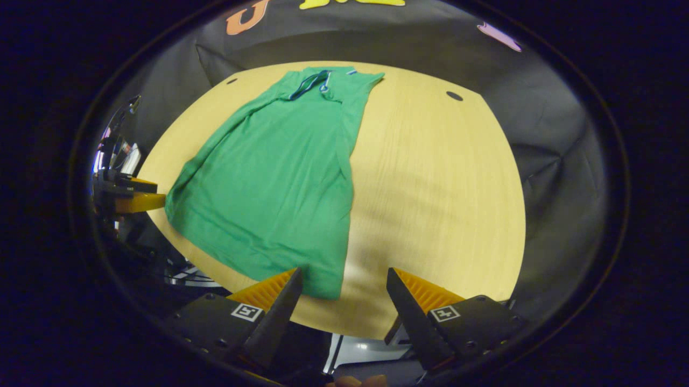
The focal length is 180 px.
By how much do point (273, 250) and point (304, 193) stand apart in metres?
0.09

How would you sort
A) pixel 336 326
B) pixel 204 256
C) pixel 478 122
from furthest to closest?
pixel 478 122 → pixel 204 256 → pixel 336 326

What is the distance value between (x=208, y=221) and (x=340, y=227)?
198 millimetres

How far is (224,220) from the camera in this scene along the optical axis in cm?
19.8

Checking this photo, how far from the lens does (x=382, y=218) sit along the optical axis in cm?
20.0

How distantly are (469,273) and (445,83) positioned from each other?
2.035ft

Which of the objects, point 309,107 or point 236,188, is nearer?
point 236,188

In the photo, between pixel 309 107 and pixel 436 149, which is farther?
pixel 309 107

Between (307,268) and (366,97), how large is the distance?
36.6 cm

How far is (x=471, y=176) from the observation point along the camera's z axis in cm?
22.2

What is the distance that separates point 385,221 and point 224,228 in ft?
0.71

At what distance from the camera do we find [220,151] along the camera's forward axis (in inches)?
9.43

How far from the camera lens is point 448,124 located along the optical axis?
0.896ft

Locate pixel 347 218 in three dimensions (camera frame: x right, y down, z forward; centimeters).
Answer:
(0.2, 2.7, 20.0)

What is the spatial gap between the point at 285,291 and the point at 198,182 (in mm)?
262

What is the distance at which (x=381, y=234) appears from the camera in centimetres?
19.3

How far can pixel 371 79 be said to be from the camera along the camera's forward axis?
33.5 centimetres

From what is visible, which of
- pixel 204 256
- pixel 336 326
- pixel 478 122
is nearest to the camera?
pixel 336 326

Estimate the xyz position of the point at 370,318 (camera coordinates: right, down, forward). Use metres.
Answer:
(0.029, 0.157, 0.151)

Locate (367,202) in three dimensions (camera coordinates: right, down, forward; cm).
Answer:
(2.7, 0.6, 20.9)

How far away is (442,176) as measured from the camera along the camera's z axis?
0.22 m

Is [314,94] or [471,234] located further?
[314,94]

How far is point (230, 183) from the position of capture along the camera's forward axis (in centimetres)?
21.9
